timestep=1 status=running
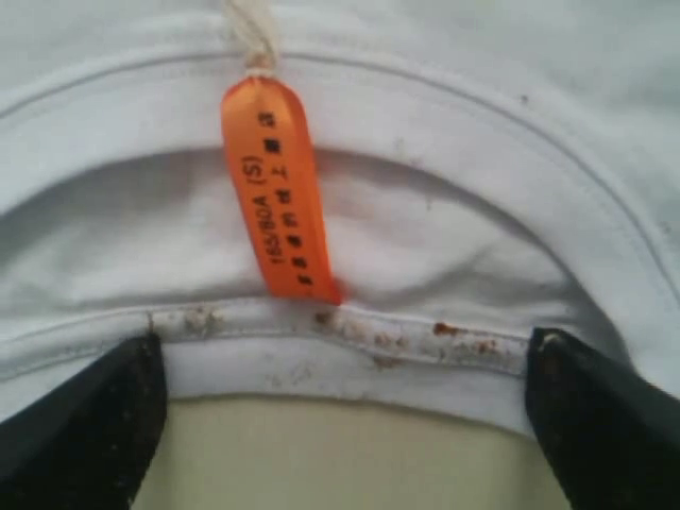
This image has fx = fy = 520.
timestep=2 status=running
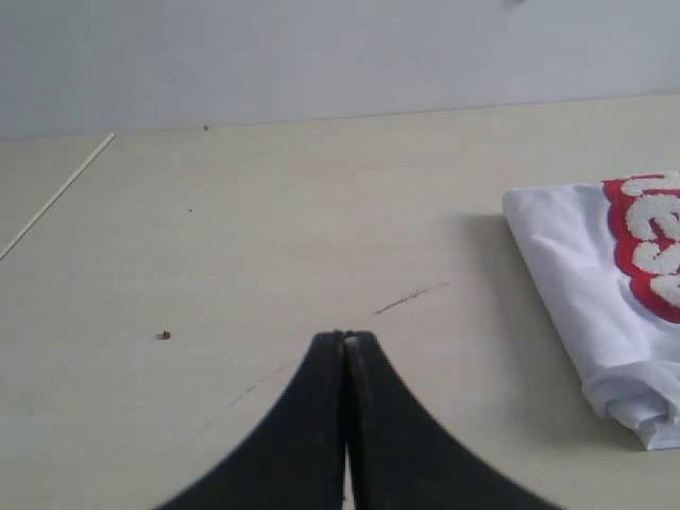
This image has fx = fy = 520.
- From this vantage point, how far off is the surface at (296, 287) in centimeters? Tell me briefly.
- Depth: 40.5 centimetres.
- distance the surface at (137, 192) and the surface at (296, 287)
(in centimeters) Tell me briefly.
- roughly 24.9 centimetres
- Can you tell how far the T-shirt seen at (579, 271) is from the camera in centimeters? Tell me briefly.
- About 33.7 centimetres.
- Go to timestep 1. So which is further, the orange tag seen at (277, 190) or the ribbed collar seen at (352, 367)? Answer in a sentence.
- The ribbed collar lies farther out.
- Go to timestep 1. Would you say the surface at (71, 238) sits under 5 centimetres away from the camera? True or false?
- false
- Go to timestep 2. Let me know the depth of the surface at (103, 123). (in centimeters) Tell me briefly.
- Approximately 66.9 centimetres.
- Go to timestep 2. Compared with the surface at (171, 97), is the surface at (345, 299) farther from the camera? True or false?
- false
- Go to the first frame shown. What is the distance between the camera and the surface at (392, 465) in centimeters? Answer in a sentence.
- I'd estimate 13.2 centimetres.
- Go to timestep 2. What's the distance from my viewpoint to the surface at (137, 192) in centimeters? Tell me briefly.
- 55.5 centimetres from the camera.
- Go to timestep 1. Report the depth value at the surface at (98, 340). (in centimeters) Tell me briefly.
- Around 12.0 centimetres.
